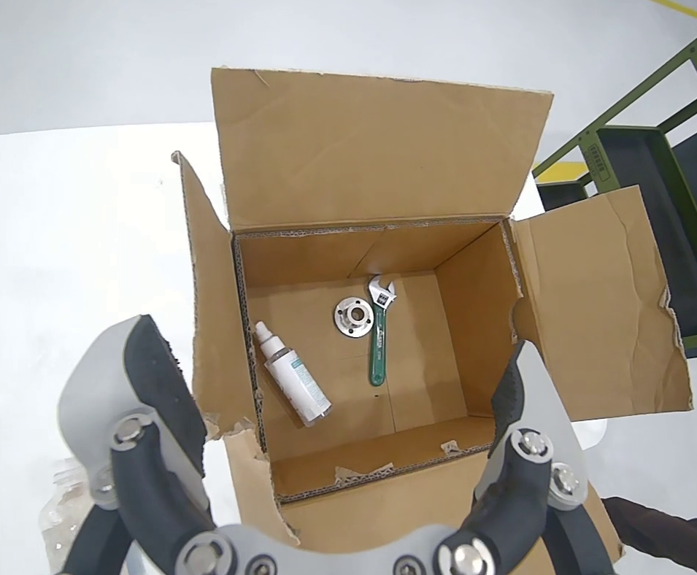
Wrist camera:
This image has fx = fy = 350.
<question>nearer the camera? the spot at pixel [306, 180] or the spot at pixel [16, 263]</question>
<answer>The spot at pixel [306, 180].</answer>
<question>What depth does the camera see the spot at pixel [410, 546] at?</question>
<answer>5.3 cm.</answer>
<question>Distance, the spot at pixel [149, 433] to the spot at pixel [306, 180]?</question>
<answer>22.9 cm.</answer>
